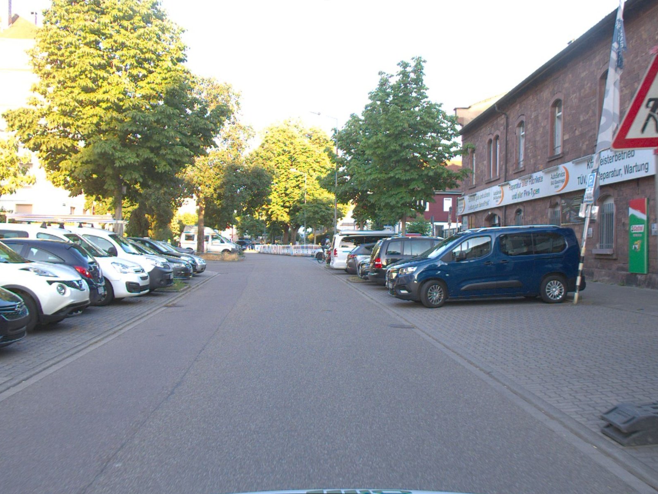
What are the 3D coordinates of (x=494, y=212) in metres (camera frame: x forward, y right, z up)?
(33.99, 8.45, 1.70)

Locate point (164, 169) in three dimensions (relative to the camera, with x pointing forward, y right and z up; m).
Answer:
(20.24, -5.04, 2.24)

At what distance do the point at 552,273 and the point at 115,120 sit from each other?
1260cm

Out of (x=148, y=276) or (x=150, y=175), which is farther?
(x=150, y=175)

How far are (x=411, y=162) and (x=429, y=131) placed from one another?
146 centimetres

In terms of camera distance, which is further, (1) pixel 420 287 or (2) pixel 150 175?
(2) pixel 150 175

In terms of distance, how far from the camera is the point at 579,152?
23.3 m

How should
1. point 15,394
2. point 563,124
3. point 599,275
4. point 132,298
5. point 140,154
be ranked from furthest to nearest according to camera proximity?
point 563,124 → point 599,275 → point 140,154 → point 132,298 → point 15,394

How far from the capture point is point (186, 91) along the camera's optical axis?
68.1ft

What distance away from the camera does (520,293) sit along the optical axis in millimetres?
16071

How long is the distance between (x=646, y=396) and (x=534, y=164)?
2237cm

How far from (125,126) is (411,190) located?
11.0 metres

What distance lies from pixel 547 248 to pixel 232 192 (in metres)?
34.1

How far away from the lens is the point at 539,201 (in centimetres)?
2728

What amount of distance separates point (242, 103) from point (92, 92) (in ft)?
103

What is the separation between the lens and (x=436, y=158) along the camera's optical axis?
25.5 meters

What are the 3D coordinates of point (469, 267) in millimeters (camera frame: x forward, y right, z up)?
(15919, 3351, -461)

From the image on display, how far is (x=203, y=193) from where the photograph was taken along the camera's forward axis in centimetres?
4753

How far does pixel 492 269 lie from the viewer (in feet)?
52.3

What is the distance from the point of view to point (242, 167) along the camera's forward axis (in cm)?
4950

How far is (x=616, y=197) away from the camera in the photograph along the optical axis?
20.5 m

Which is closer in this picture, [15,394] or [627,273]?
[15,394]

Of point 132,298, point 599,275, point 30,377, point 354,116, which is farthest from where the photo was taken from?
point 354,116
